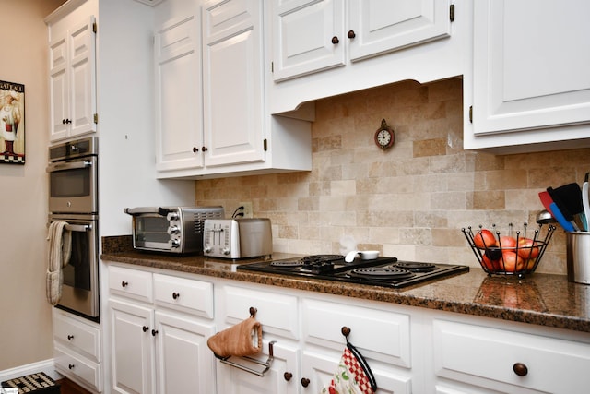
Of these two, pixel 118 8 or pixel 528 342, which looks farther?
pixel 118 8

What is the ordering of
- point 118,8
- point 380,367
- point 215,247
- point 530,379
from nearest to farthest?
point 530,379, point 380,367, point 215,247, point 118,8

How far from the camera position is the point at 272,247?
2.49 m

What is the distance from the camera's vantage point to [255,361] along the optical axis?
1.78 metres

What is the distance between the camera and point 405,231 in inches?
81.0

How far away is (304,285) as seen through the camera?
1.60 metres

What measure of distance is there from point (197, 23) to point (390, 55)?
131cm

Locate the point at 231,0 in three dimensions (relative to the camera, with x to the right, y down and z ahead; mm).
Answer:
(-333, -1035, 2328)

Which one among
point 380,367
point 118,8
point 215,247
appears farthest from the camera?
point 118,8

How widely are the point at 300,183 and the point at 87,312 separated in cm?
155

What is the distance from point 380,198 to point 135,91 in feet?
5.74

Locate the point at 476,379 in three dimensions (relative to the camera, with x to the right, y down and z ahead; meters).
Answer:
(0.49, 0.50, 1.21)

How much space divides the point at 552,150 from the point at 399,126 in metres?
0.66

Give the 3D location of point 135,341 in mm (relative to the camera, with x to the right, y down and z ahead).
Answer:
(-883, 804, 2453)

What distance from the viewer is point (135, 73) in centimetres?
285

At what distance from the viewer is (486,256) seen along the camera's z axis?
5.27 ft

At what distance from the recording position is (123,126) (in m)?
2.79

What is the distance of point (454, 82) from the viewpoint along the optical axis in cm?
189

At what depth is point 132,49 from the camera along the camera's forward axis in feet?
9.29

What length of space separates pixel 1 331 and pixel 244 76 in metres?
2.43

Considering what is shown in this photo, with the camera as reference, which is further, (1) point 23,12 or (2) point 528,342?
(1) point 23,12

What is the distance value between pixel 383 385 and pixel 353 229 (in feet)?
3.14

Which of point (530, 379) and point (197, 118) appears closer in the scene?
point (530, 379)
